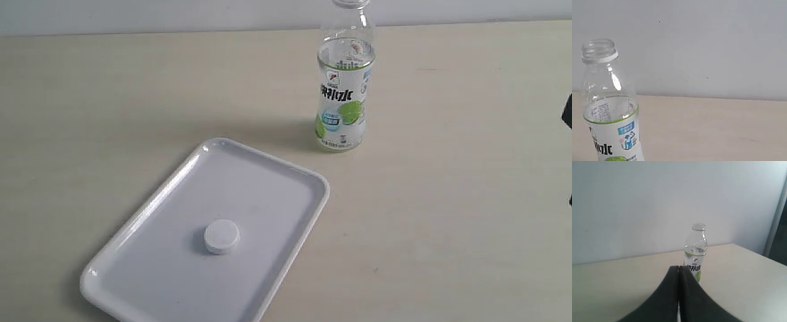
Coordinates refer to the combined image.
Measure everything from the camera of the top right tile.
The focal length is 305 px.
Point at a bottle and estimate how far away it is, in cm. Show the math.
Location: (613, 134)
Edges: (588, 126), (638, 113)
Span in the image = √((638 − 588)² + (126 − 113)²) = 52 px
True span ≈ 6.5 cm
Depth = focal length × true span ÷ span in the image = 305 × 6.5 ÷ 52 = 38.1 cm
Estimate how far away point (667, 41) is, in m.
0.633
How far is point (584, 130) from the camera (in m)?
0.621
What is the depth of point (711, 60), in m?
0.632
